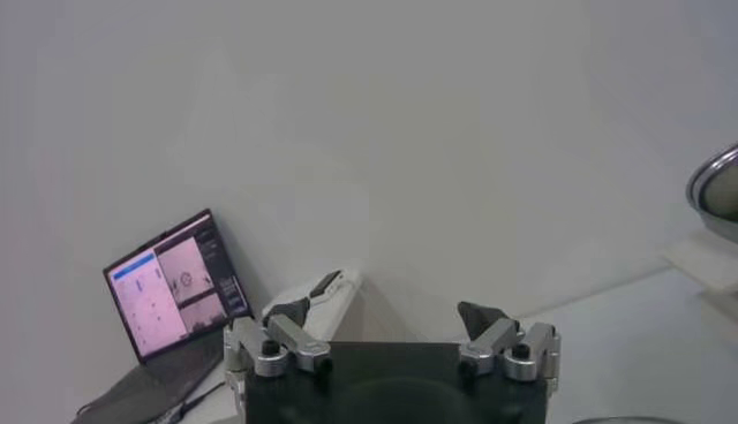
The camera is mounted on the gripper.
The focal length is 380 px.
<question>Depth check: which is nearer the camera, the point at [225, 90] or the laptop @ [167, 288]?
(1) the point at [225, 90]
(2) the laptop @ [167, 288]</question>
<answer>1</answer>
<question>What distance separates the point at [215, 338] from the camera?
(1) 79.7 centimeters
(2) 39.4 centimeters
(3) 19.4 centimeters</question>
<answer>1</answer>
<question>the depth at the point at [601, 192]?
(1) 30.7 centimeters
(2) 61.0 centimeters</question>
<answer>2</answer>
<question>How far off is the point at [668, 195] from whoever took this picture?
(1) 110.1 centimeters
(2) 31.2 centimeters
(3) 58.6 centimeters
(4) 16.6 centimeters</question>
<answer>3</answer>
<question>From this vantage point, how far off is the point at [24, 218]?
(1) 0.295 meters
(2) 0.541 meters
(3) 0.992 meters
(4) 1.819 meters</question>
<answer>3</answer>
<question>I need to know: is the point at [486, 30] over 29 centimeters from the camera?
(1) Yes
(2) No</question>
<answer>1</answer>
